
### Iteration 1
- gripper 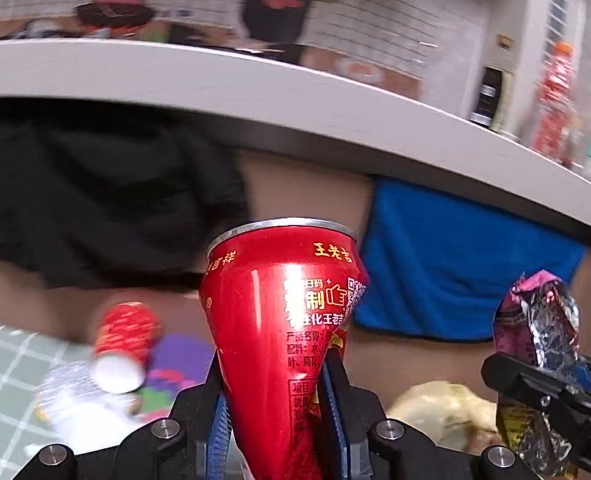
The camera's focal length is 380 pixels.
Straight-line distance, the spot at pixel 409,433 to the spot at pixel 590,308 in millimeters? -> 568
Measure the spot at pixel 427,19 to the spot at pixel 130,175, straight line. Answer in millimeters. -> 861

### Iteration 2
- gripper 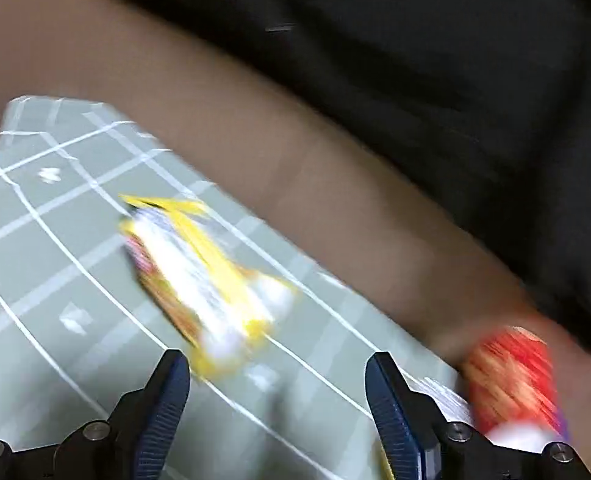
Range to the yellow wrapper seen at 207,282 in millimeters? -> 181
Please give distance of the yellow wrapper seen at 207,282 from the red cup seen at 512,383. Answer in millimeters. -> 202
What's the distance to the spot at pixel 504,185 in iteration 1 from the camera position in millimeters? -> 350
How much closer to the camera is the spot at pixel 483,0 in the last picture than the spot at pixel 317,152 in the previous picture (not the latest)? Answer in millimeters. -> 194
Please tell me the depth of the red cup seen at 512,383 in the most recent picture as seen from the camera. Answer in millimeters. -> 204
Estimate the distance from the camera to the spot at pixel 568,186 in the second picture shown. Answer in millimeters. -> 149
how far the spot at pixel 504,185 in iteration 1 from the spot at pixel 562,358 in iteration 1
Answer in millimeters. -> 257
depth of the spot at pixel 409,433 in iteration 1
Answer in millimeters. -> 74
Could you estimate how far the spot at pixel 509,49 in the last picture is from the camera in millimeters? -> 147
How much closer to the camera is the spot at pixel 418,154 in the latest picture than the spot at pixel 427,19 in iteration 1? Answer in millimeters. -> 602
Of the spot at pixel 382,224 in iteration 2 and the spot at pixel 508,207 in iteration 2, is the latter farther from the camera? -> No.
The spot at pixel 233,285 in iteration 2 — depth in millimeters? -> 188
